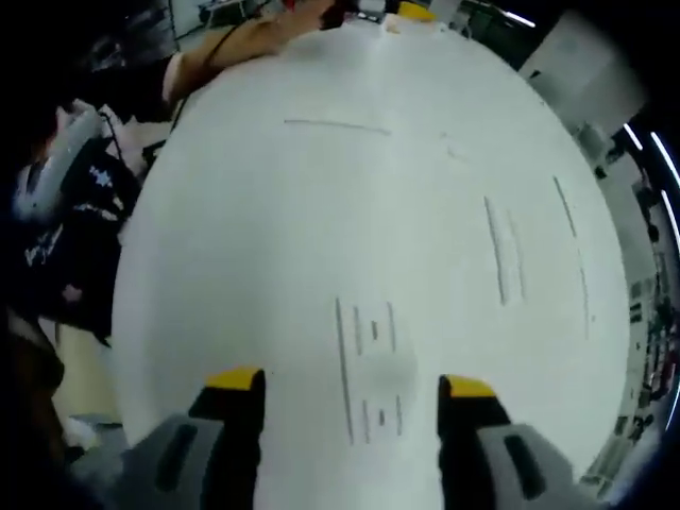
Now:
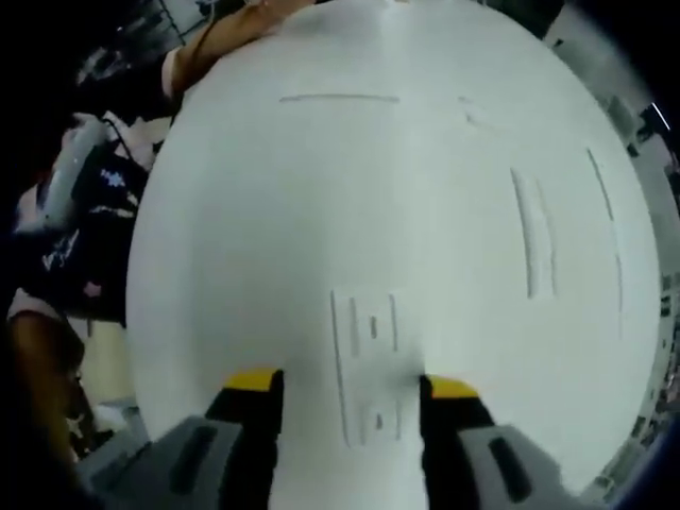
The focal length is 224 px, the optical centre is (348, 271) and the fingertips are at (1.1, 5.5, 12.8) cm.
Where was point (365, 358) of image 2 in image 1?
[368, 358]
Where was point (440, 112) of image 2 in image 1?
[422, 145]
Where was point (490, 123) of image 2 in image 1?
[466, 156]
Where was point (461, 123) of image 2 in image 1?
[440, 155]
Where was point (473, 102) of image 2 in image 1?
[451, 137]
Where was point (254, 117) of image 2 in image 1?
[255, 135]
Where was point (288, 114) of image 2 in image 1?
[285, 137]
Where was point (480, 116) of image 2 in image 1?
[458, 150]
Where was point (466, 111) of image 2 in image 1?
[446, 144]
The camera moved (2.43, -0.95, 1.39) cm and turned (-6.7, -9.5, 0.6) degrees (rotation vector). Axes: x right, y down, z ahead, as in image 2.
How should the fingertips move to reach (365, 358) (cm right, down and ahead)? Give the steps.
Match in image 1: (368, 358)
Lens distortion: small
With the camera's turn undone = (368, 358) rotated by (6.7, 9.5, -0.6) degrees = (406, 331)
Disparity in x = 406 - 365 = 41 px
Pixels from centre = 406 - 348 = 58 px
Depth = (focal length · move right - pixels from centre · move ahead) / disparity = (224 · 2.43 - 58 · 1.39) / 41 = (544.32 - 80.62) / 41 = 463.7 / 41 = 11.3 cm
Right of the camera ≈ 0.9 cm
Down from the camera ≈ 4.7 cm
Offset = (right, down, depth) - fingertips = (0.9, 4.7, 11.3) - (1.1, 5.5, 12.8) = (-0.2, -0.8, -1.5) cm
If I closed now, would that point be between the fingertips? yes
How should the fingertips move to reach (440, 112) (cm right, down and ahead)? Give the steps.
Match in image 1: (422, 145)
Lens distortion: too large to triangulate
Depth by eye ≈ 13.5 cm
Right of the camera ≈ 7.4 cm
Down from the camera ≈ -12.9 cm
Offset = (right, down, depth) - fingertips = (7.4, -12.9, 13.5) - (1.1, 5.5, 12.8) = (6.3, -18.4, 0.7) cm
If I closed now, would that point be between the fingertips? no
